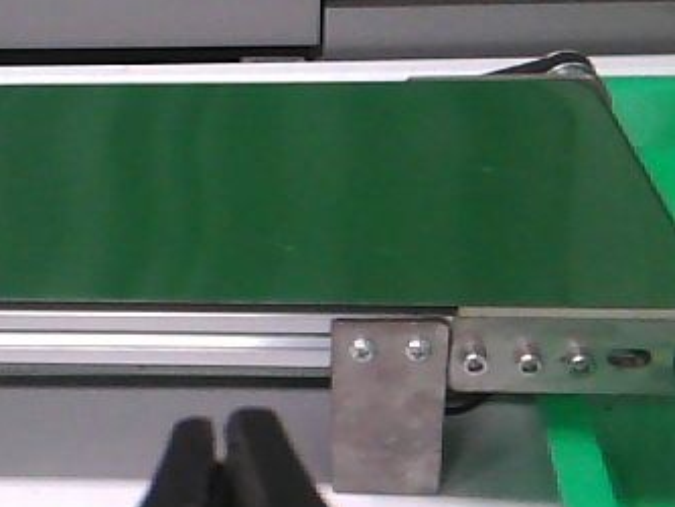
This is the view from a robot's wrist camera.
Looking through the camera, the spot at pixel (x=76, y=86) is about 40 centimeters away.
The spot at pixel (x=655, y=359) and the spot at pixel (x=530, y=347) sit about 3 centimeters from each other.
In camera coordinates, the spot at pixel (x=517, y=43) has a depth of 60 centimeters.
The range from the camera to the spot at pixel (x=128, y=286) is 29 centimeters.
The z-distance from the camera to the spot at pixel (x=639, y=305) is 29 centimeters.
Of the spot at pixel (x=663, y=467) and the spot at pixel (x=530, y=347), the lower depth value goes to the spot at pixel (x=530, y=347).
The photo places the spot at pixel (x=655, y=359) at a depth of 29 centimeters.
